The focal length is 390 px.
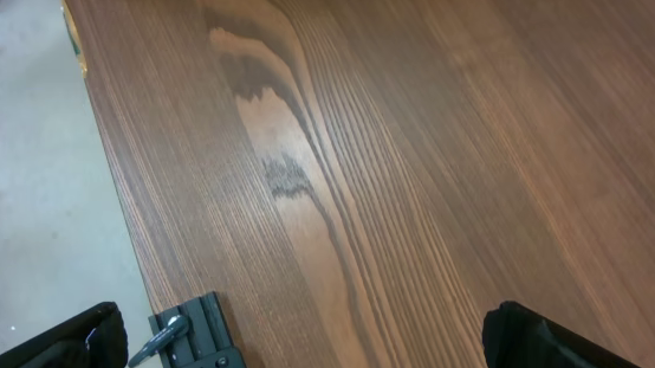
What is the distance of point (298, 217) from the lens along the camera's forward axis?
396 millimetres

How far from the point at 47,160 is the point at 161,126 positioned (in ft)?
0.43

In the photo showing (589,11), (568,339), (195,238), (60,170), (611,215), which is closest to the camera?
(568,339)

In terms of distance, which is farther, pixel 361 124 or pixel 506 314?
pixel 361 124

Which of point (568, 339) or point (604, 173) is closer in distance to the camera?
point (568, 339)

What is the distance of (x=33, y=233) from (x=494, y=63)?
566 mm

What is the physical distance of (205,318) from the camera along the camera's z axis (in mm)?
339

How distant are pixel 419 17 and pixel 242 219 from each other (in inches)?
13.60

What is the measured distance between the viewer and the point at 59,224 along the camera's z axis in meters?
0.38

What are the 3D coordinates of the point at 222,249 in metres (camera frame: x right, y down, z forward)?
(-0.104, 0.064, 0.375)

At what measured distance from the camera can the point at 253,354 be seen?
349 mm

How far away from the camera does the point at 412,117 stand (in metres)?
0.45

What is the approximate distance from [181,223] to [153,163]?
0.07 m

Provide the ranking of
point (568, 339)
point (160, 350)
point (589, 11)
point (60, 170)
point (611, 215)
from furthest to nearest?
point (589, 11) > point (611, 215) > point (60, 170) > point (160, 350) > point (568, 339)

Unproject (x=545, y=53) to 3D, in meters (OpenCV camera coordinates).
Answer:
(0.286, -0.171, 0.514)

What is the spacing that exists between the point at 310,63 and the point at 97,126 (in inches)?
9.66

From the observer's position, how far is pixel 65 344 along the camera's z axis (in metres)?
0.07

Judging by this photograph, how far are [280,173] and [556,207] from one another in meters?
0.31

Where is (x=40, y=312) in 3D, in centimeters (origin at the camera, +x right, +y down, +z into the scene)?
(-27.8, 12.5, 35.5)

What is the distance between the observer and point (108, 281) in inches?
14.65

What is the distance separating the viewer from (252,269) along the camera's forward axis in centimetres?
37.3

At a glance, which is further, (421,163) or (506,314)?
(421,163)

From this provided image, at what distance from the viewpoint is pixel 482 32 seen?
1.676 ft
